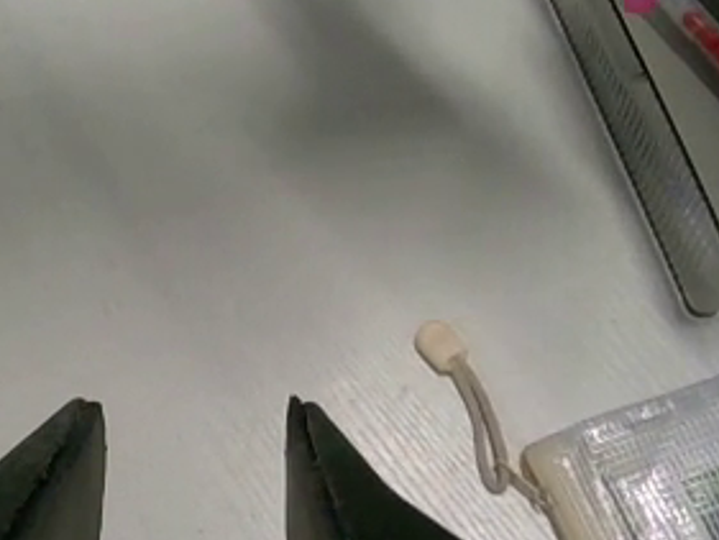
Prompt: Estimate, in the real 3D scene, the distance from the spot at column 392, row 93 to the spot at column 203, row 500. I need it in cm. No need to be exact. Tell me briefly.
Response: Looks like 21 centimetres.

Prompt: Do you think the spot at column 39, row 472 or the spot at column 489, row 351 is closer to the camera? Answer in a sentence.
Response: Pretty sure it's the spot at column 39, row 472.

Prompt: Between the spot at column 39, row 472 and the spot at column 72, row 387, what's the distance (cm)? No need to be exact. Answer in a sentence.
Response: I'd say 30 centimetres.

Prompt: Check which of the spot at column 203, row 500 and the spot at column 600, row 188 is farther from the camera. Answer in a sentence.
Response: The spot at column 600, row 188 sits farther back.

Prompt: Quick one: depth of the spot at column 72, row 387 (cm)? No need to be exact. Answer in a sentence.
Response: The camera is 39 centimetres from the spot at column 72, row 387.

Prompt: Let me know the depth of the spot at column 167, row 11. I need it in cm. No need to be exact. Tell me briefly.
Response: Looks like 49 centimetres.

Prompt: Estimate how far from the lens the spot at column 392, row 93 is. I need it in cm. No need to be exact. Tell me briefly.
Response: 47 centimetres.

